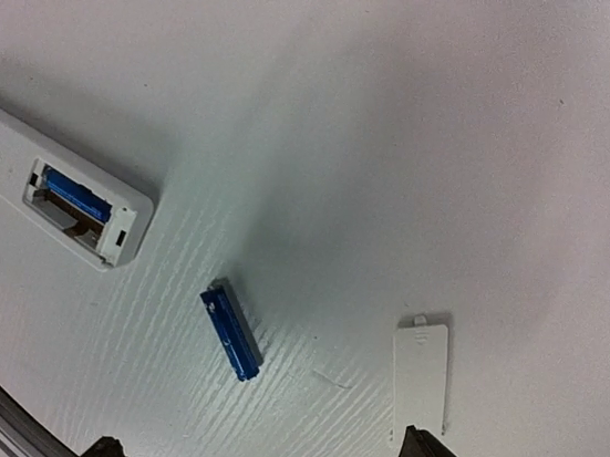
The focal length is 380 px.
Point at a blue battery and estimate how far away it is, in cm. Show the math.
Pixel: (219, 299)
Edge pixels: (212, 284), (254, 377)
Size in the image = sqrt((254 - 212)**2 + (377 - 284)**2) = 102 px
Actual size ~ 4.4 cm
Distance = focal length * actual size / size in the image = 380 * 4.4 / 102 = 16.4 cm
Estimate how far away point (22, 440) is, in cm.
20.8
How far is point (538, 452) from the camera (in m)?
0.15
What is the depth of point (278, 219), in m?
0.15
